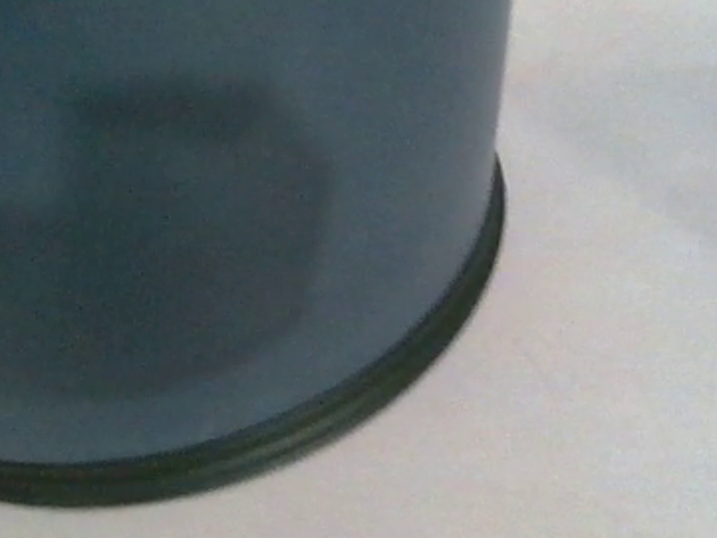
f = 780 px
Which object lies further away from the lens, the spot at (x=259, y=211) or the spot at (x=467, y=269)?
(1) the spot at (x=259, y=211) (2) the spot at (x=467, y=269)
(2) the spot at (x=467, y=269)
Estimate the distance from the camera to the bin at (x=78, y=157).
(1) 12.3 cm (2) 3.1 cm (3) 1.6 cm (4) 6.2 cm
(1) 12.3 cm
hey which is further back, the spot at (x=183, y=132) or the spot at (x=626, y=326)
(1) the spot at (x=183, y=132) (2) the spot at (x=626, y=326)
(2) the spot at (x=626, y=326)
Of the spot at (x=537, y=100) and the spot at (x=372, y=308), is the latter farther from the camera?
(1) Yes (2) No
(2) No
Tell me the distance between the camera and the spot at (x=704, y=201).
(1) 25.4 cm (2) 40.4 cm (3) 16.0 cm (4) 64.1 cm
(1) 25.4 cm
